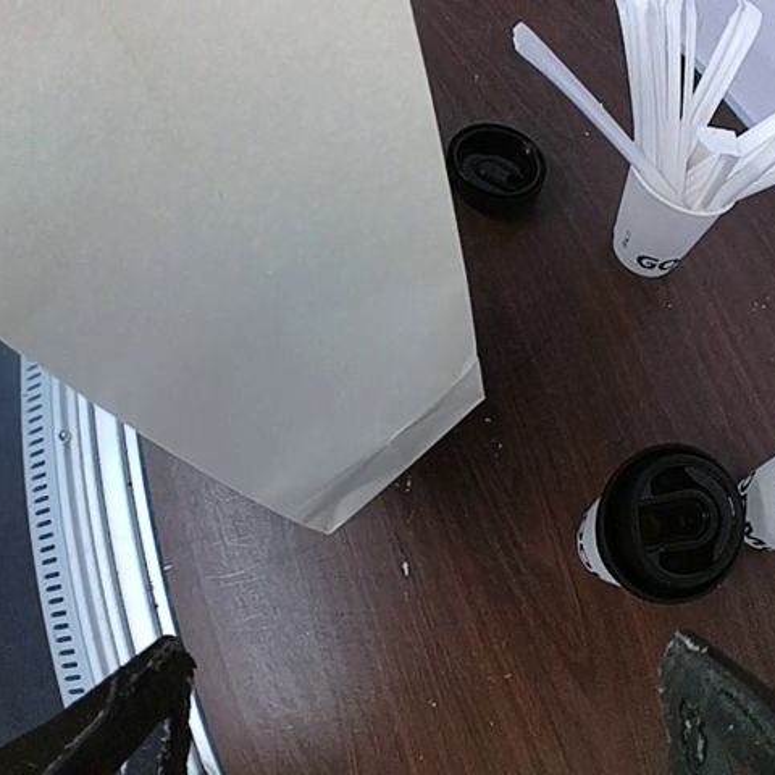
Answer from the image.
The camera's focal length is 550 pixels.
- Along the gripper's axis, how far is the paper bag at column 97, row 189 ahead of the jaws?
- 2.2 inches.
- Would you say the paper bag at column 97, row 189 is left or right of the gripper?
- Left.
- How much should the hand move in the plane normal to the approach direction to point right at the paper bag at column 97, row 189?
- Left 3.1 inches, then up 3.4 inches.
